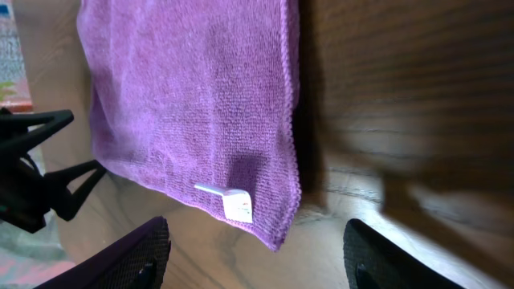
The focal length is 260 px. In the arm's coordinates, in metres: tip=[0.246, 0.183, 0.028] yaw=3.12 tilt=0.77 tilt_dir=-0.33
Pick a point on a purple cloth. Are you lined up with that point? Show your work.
Purple cloth: at (193, 59)
Spot straight below the gripper: (295, 213)
Offset right in the image ≈ -0.086 m
Offset up in the image ≈ 0.070 m
Image right, in the arm's axes = (cos(yaw), sin(yaw)) = (cos(3.12), sin(3.12)) = (-1.000, 0.022)
Image up, in the arm's axes = (-sin(yaw), cos(yaw)) = (-0.022, -1.000)
Move = offset right × image right + offset up × image up = -0.086 × (-1.000, 0.022) + 0.070 × (-0.022, -1.000) = (0.084, -0.072) m
Target = tip + move = (0.246, 0.183) + (0.084, -0.072) = (0.330, 0.111) m
Length of the move = √(0.084² + (-0.072)²) = 0.111 m
Lined up (within 0.02 m)? 0.111 ≥ 0.02, so no
